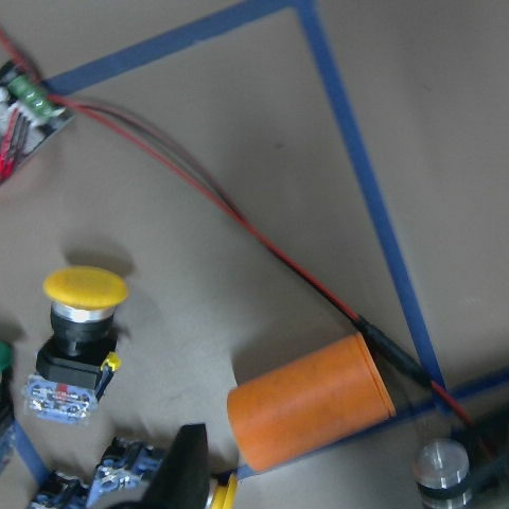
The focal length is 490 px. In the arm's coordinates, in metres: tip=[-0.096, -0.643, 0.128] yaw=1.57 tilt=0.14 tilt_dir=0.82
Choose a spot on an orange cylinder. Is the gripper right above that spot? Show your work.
Orange cylinder: pixel (328, 395)
Where the gripper would land: (316, 312)
Error right in the image ~ 0.001 m
Error up in the image ~ -0.032 m
Image right, in the arm's axes = (cos(yaw), sin(yaw)) = (cos(1.57), sin(1.57)) = (0.001, 1.000)
Image up, in the arm's axes = (-sin(yaw), cos(yaw)) = (-1.000, 0.001)
Move = error right * image right + error up * image up = 0.001 * (0.001, 1.000) + (-0.032) * (-1.000, 0.001) = (0.032, 0.001) m
New position = tip + move = (-0.096, -0.643) + (0.032, 0.001) = (-0.064, -0.642) m
Distance to move = sqrt(0.032**2 + 0.001**2) = 0.032 m
Lined up (within 0.02 m)? 0.032 >= 0.02, so no
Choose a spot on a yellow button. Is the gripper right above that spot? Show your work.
Yellow button: pixel (75, 286)
Where the gripper would land: (316, 312)
Error right in the image ~ -0.119 m
Error up in the image ~ 0.029 m
Image right, in the arm's axes = (cos(yaw), sin(yaw)) = (cos(1.57), sin(1.57)) = (0.001, 1.000)
Image up, in the arm's axes = (-sin(yaw), cos(yaw)) = (-1.000, 0.001)
Move = error right * image right + error up * image up = -0.119 * (0.001, 1.000) + 0.029 * (-1.000, 0.001) = (-0.029, -0.119) m
New position = tip + move = (-0.096, -0.643) + (-0.029, -0.119) = (-0.125, -0.762) m
Distance to move = sqrt((-0.029)**2 + (-0.119)**2) = 0.122 m
Lined up (within 0.02 m)? 0.122 >= 0.02, so no
